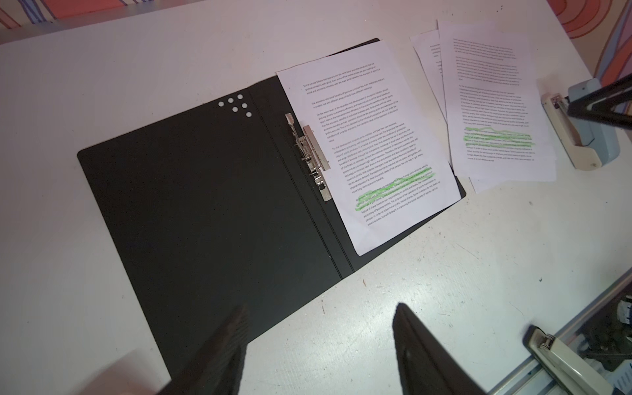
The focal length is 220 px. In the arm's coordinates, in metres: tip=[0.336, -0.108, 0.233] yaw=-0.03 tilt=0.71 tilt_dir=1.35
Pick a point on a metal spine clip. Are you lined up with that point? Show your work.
Metal spine clip: at (308, 145)
Spot straight below the gripper: (290, 272)
Offset right in the picture: about 0.024 m
Offset up in the picture: about 0.175 m
Picture right, in the arm's axes = (cos(yaw), sin(yaw)) = (cos(-0.03), sin(-0.03)) = (1.000, -0.030)
Picture up, in the arm's axes = (-sin(yaw), cos(yaw)) = (0.030, 1.000)
Move = offset right * picture right + offset up * picture up = 0.024 * (1.000, -0.030) + 0.175 * (0.030, 1.000) = (0.029, 0.174) m
Target = tip + move = (0.336, -0.108) + (0.029, 0.174) = (0.365, 0.066) m
Length of the move = sqrt(0.029^2 + 0.174^2) = 0.176 m
Lined up (within 0.02 m)? 0.176 >= 0.02, so no
